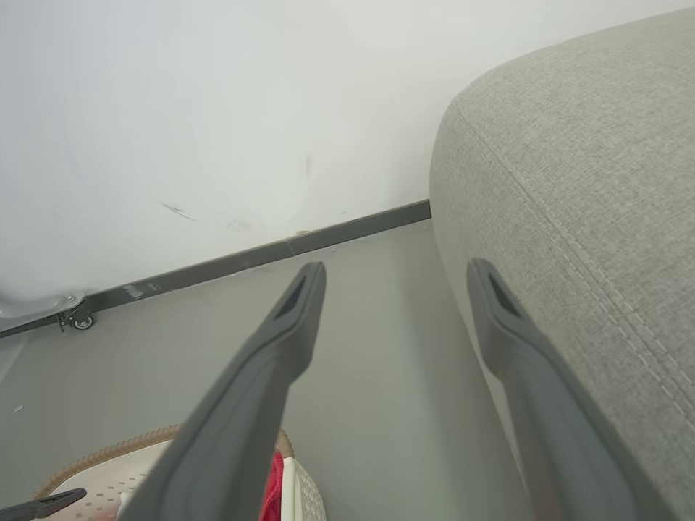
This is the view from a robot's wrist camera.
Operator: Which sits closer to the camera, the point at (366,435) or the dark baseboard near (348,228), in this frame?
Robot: The point at (366,435).
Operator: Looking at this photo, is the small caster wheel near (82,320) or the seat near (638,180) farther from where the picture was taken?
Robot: The small caster wheel.
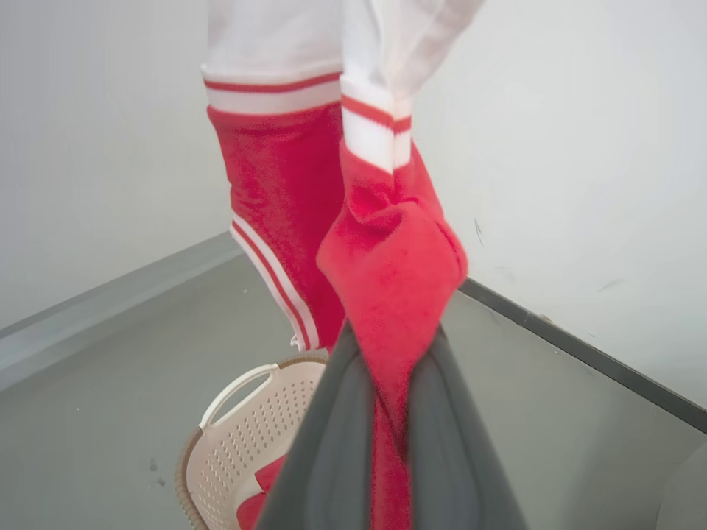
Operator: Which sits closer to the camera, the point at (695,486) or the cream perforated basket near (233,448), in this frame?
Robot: The point at (695,486).
